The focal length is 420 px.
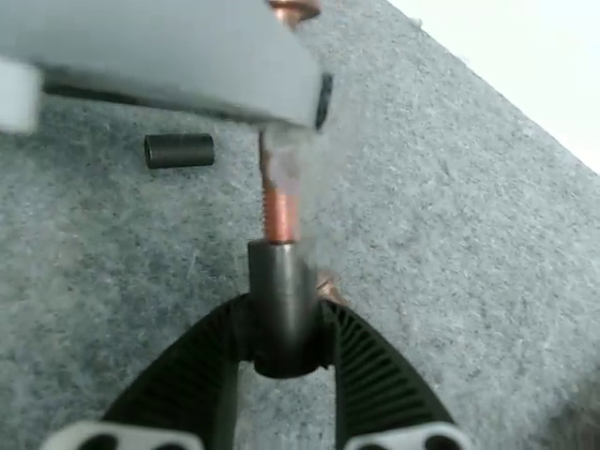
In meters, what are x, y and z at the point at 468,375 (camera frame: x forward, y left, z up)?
(0.214, -0.079, -0.076)

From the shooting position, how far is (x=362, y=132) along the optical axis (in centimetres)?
29.9

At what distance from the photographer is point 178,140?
21.8 centimetres

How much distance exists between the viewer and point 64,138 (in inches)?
8.26

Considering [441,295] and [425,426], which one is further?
[441,295]

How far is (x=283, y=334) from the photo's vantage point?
10.6cm

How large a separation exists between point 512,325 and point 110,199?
22.6 centimetres

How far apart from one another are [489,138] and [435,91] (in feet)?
0.20

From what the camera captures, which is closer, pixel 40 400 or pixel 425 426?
pixel 425 426

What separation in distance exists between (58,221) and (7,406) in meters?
0.08

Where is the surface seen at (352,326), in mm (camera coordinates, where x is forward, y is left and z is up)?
(112, -11, -27)

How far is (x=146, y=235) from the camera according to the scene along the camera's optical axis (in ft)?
0.64

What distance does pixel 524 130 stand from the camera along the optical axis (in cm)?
38.6

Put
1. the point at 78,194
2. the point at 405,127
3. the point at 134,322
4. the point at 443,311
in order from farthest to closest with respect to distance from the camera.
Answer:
1. the point at 405,127
2. the point at 443,311
3. the point at 78,194
4. the point at 134,322

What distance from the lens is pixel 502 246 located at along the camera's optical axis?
0.926 ft

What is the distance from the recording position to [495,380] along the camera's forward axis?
0.22m

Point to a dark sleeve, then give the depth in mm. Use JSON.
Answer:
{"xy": [277, 271], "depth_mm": 104}

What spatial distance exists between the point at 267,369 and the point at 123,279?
0.330ft
